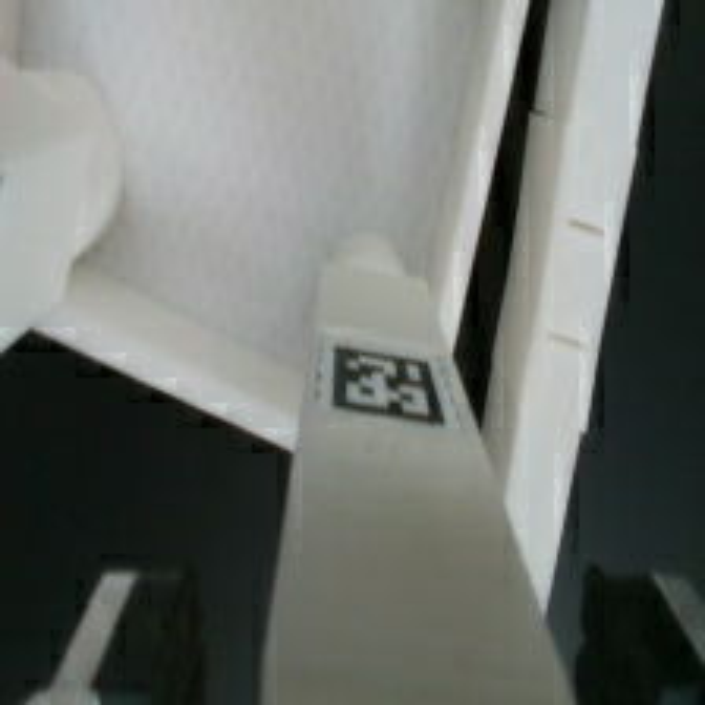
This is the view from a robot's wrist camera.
distance from camera to the leg seen at (394,473): 3.1 in.
camera-nearest of the spot at (410,492) and the tabletop seen at (253,158): The spot at (410,492).
the spot at (571,218) or the spot at (313,234) in front: The spot at (571,218).
deeper object, the spot at (61,80) vs the spot at (303,527): The spot at (61,80).
camera range to the spot at (675,615): 3.0 in.
the spot at (439,360) camera distance: 4.3 in.
straight-line distance the spot at (61,80) to the leg seen at (394,473): 5.2 in.
